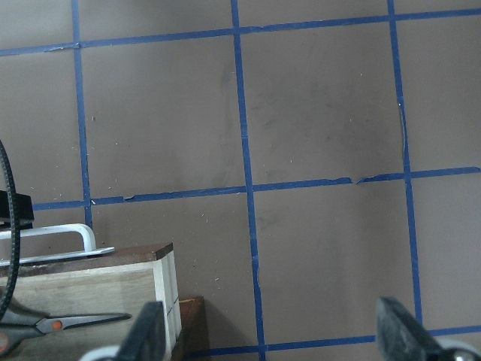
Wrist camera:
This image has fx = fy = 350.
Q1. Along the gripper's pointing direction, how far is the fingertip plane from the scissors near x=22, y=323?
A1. 19.3 cm

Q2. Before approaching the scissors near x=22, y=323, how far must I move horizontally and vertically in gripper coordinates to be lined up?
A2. left by 24.5 cm and down by 11.3 cm

